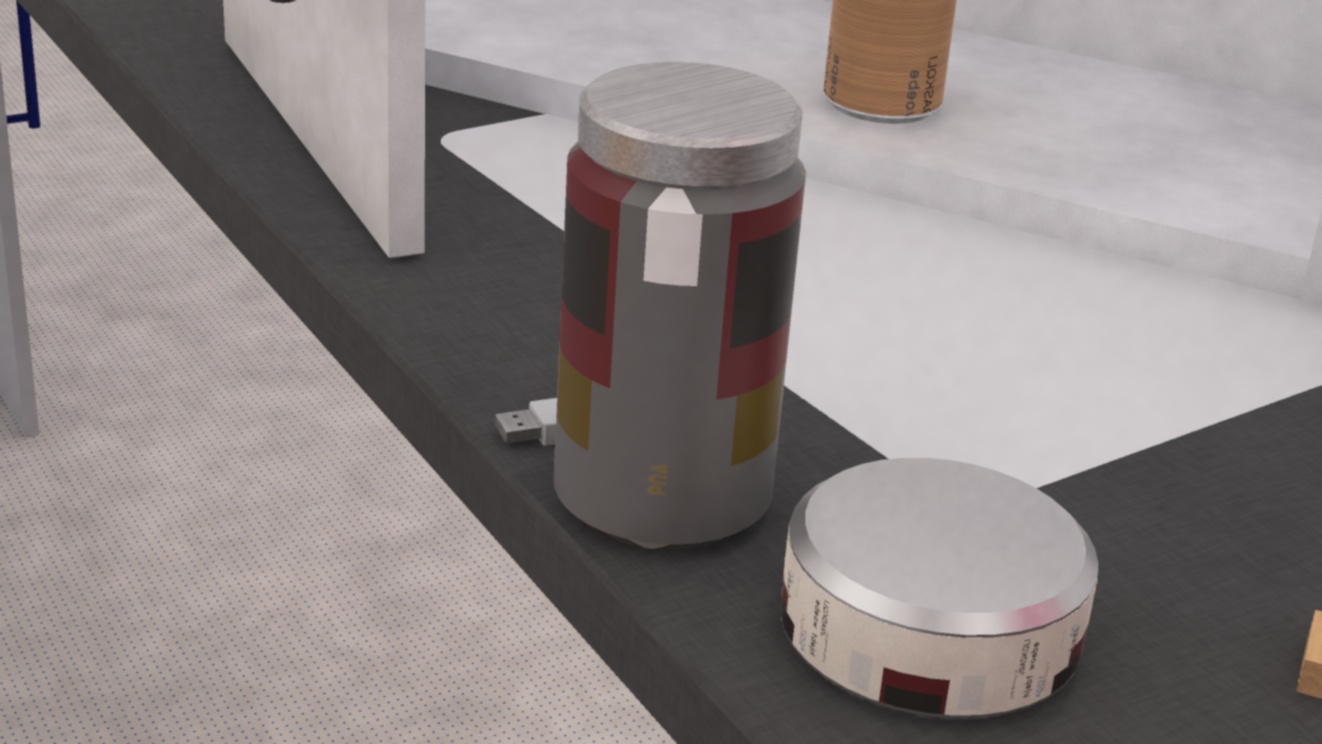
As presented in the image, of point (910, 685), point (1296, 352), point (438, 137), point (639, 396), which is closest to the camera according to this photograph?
point (910, 685)

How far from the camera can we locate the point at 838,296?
743mm

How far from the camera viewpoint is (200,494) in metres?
1.821

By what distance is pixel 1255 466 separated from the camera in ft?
2.137

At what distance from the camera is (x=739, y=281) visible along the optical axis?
54.2cm

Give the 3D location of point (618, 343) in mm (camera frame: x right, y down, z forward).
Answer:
(-12, -8, 551)

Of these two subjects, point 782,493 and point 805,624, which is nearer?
point 805,624

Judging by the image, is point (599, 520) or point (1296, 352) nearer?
point (599, 520)

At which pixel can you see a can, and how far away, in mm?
(938, 588), 516 mm

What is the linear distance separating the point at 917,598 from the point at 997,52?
49.6 cm

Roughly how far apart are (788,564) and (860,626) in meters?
0.035

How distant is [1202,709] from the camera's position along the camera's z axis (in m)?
0.535

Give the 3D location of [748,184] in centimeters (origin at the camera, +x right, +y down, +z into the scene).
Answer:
(2.4, -5.1, 53.3)

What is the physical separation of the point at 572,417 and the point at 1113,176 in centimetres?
33.8

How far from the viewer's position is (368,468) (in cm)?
187.7

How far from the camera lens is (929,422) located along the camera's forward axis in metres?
0.663

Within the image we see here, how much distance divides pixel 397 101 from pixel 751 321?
22.0 cm

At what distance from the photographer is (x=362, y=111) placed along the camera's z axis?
2.446ft
